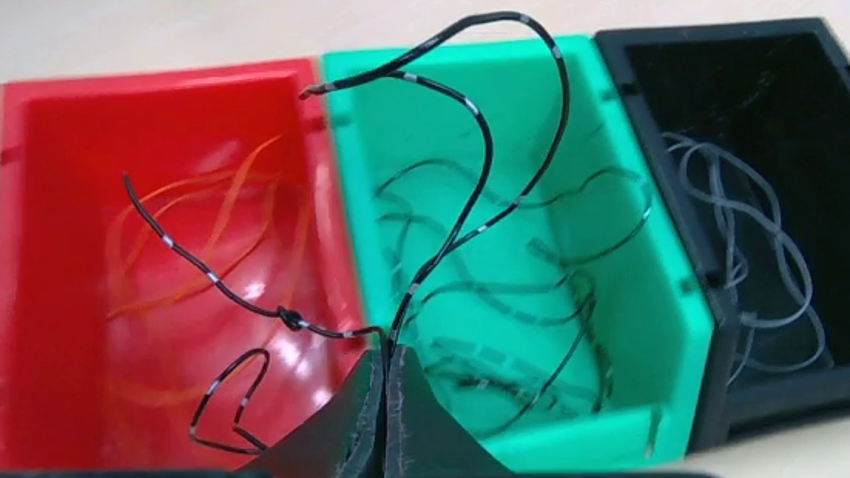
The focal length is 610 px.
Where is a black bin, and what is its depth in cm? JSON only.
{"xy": [767, 91], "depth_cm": 31.6}
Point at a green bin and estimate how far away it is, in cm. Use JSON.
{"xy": [647, 335], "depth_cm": 24.6}
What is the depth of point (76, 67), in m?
0.333
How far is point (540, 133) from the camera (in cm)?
31.0
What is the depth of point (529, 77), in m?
0.278
